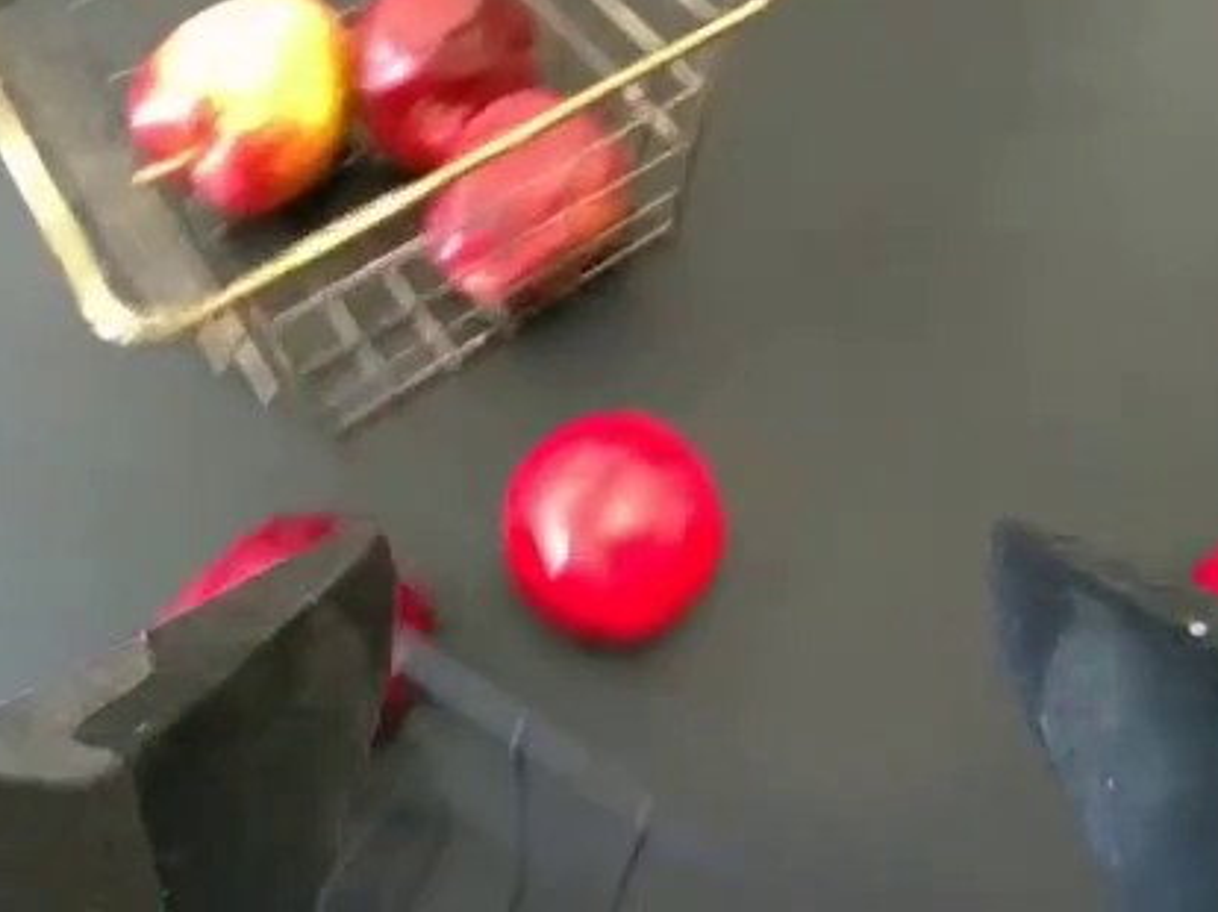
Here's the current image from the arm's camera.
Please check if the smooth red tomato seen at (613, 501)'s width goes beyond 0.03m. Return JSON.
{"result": true}
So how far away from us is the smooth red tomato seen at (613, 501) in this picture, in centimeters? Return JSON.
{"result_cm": 27.4}
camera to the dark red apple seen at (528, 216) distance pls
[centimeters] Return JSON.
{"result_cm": 33.1}
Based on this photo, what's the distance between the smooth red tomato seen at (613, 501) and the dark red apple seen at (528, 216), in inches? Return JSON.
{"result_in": 4.4}
